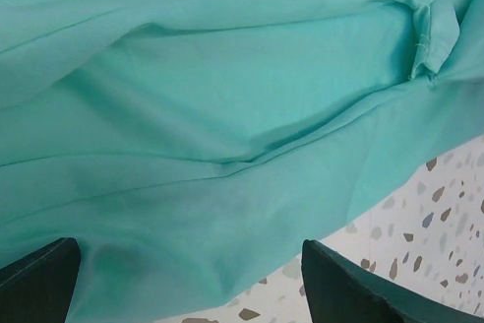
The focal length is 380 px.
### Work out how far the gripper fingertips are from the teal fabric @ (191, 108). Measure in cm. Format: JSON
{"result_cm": 7.7}

